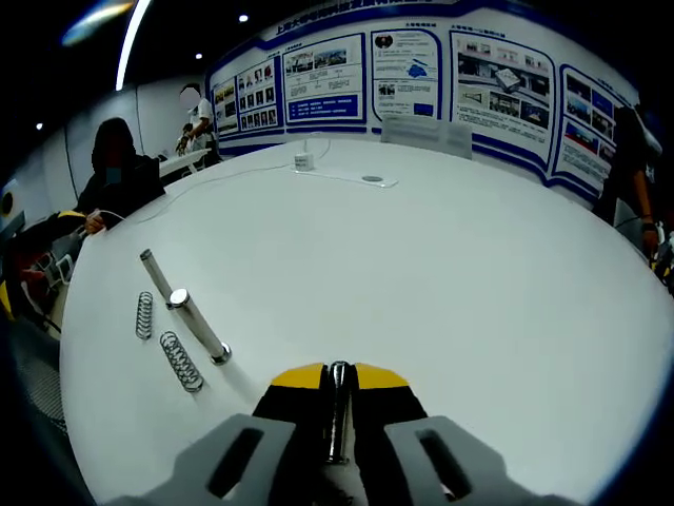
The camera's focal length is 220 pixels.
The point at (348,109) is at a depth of 1941mm.
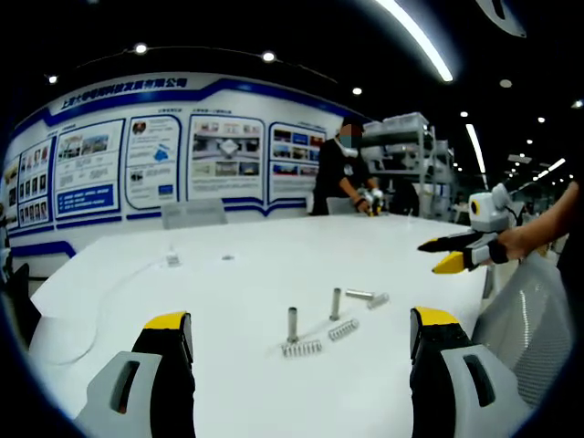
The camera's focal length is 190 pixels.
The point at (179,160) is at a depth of 1771mm.
